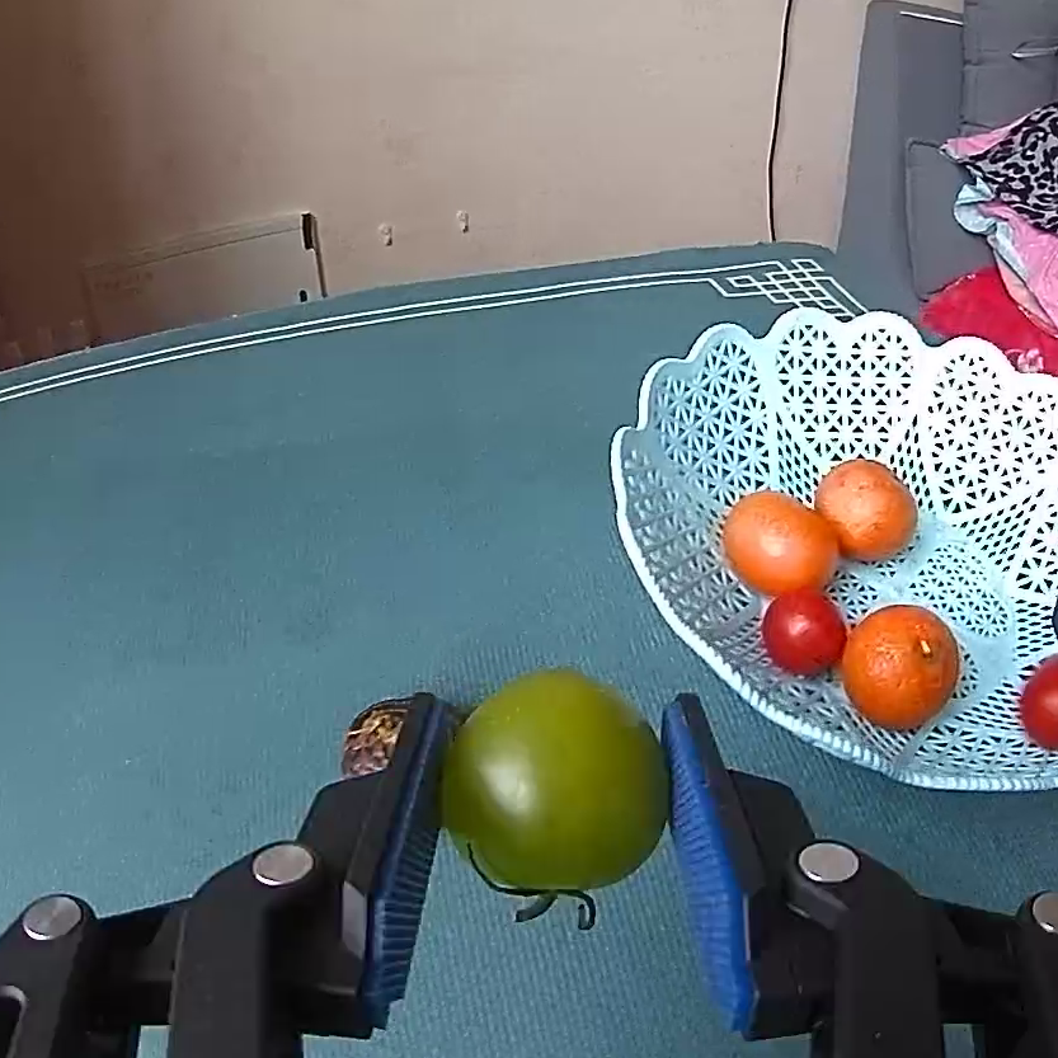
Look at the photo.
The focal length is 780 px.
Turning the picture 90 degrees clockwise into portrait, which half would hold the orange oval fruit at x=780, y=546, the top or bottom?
bottom
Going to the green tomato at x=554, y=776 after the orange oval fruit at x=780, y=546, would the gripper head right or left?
left
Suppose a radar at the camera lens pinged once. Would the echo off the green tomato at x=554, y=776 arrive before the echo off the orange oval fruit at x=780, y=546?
yes
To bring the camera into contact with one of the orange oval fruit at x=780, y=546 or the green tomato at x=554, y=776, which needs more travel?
the orange oval fruit
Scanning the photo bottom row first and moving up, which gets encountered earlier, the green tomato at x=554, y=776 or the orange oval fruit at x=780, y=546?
the green tomato
